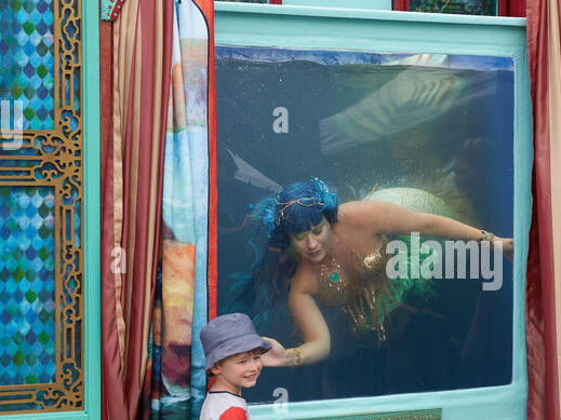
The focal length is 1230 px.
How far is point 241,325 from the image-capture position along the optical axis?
14.2ft

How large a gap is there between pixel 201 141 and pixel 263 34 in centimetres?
60

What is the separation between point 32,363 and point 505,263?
6.88 feet

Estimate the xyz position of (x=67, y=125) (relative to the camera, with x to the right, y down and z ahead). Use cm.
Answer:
(-78, -31, 474)

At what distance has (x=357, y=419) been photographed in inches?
205

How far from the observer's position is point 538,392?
5.34 meters

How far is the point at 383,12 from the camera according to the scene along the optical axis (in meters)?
5.32

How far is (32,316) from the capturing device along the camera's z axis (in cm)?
470

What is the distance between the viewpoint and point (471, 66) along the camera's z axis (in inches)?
215

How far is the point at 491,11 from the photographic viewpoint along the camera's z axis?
6.57 meters

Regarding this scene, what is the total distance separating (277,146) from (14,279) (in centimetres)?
121

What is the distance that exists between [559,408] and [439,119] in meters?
1.37

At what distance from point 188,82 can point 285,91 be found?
0.51 metres

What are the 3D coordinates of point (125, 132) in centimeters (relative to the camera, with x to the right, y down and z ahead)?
(-57, -29, 477)

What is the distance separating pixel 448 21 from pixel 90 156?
1685mm

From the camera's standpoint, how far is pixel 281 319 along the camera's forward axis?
520 cm

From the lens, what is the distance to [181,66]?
15.9 ft

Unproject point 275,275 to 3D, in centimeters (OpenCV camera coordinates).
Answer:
(-2, 28, 520)
